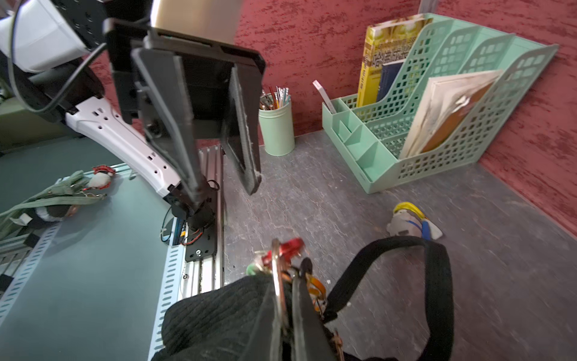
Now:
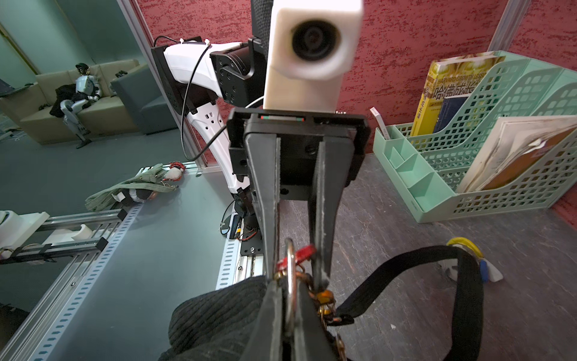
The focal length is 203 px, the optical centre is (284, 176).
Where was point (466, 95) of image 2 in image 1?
[402, 60]
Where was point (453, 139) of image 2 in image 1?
[394, 106]
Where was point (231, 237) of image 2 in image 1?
[174, 243]
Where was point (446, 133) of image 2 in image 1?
[388, 101]
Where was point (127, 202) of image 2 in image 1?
[38, 224]
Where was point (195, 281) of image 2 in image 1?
[134, 301]
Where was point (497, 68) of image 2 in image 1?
[426, 30]
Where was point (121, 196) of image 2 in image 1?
[25, 218]
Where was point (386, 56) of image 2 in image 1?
[322, 23]
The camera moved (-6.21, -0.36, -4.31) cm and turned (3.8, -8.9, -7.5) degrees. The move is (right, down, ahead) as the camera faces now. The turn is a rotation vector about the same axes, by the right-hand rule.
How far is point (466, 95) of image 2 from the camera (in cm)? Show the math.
Match in image 1: (402, 60)
Lens distortion: small, but non-square pixels can throw off triangulation
Depth ≈ 59.4 cm
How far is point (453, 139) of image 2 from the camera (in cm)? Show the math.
Match in image 1: (394, 106)
Lens distortion: small
Corrected for the turn = (394, 106) rotated by (-3.8, 8.9, 7.5) degrees = (445, 132)
Disparity in x = 445 − 453 = -8 px, too small to triangulate
Depth ≈ 66.1 cm
